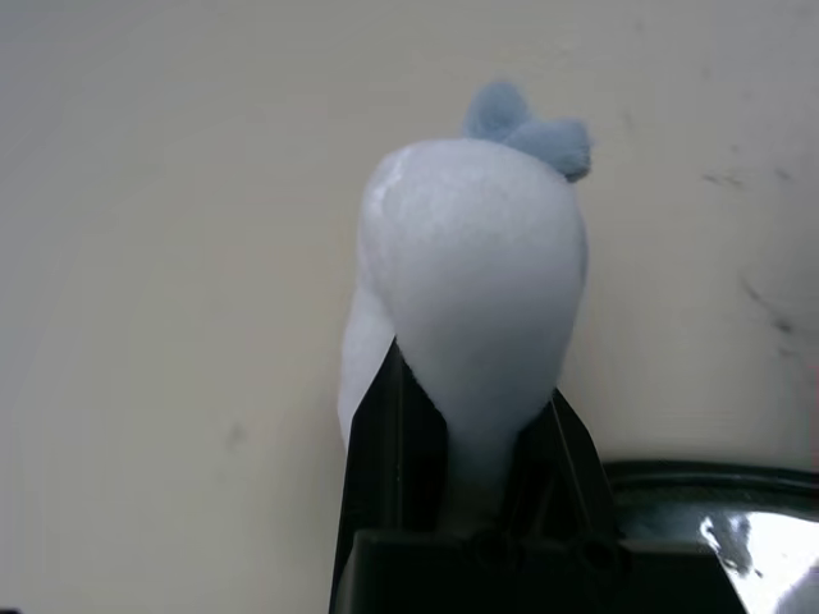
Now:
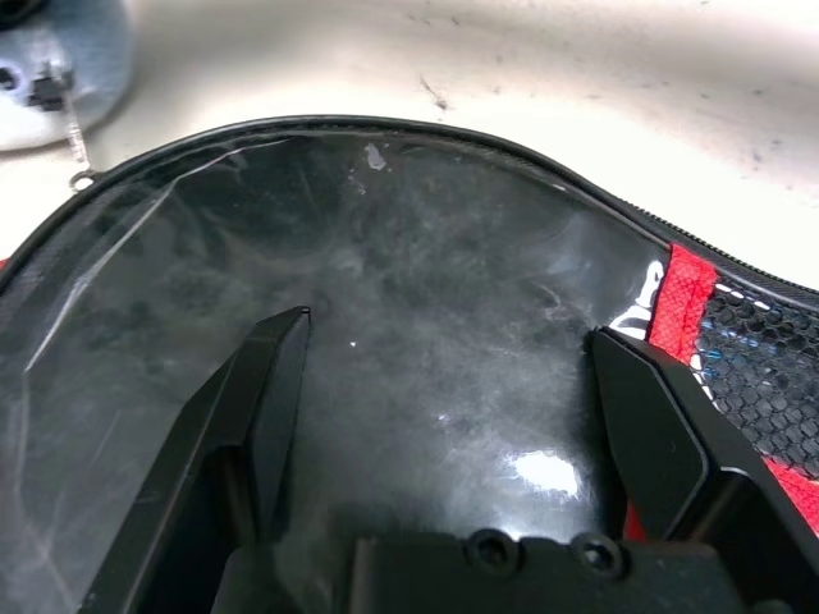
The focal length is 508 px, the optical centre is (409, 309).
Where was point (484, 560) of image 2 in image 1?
on the gripper
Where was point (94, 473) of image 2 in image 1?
out of view
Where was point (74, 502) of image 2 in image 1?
out of view
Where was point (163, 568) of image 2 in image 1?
on the gripper
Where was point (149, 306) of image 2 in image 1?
out of view
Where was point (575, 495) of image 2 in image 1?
out of view
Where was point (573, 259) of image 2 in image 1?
out of view
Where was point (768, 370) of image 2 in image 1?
out of view
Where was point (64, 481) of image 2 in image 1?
out of view
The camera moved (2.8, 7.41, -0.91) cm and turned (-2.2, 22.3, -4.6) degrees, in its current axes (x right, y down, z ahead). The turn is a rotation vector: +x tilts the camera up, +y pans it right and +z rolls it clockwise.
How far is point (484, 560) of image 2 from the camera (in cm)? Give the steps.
In image 1: it moves with the camera, so can't triangulate
Depth by eye ≈ 6.2 cm
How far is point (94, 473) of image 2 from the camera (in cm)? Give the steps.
In image 1: out of view, so can't triangulate
Depth by eye ≈ 11.7 cm
